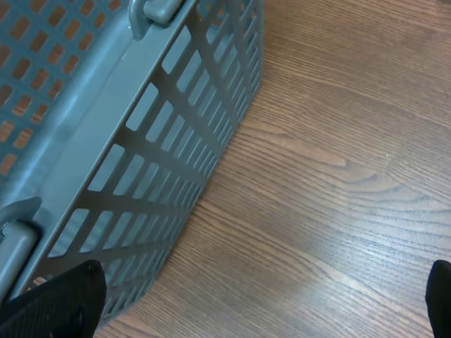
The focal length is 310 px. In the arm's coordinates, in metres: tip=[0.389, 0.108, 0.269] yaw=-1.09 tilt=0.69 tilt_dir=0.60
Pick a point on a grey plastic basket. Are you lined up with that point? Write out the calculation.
Grey plastic basket: pixel (106, 98)
Spot straight below the gripper: (282, 251)
Gap right in the image ≈ -0.067 m
Gap up in the image ≈ 0.070 m
Image right, in the arm's axes = (cos(yaw), sin(yaw)) = (cos(-1.09), sin(-1.09)) = (0.462, -0.887)
Image up, in the arm's axes = (-sin(yaw), cos(yaw)) = (0.887, 0.462)
Move = gap right · image right + gap up · image up = -0.067 · (0.462, -0.887) + 0.070 · (0.887, 0.462) = (0.031, 0.092) m
Goal = tip + move = (0.389, 0.108) + (0.031, 0.092) = (0.420, 0.200) m
Distance to move = √(0.031² + 0.092²) = 0.097 m
Lined up (within 0.02 m)? 0.097 ≥ 0.02, so no
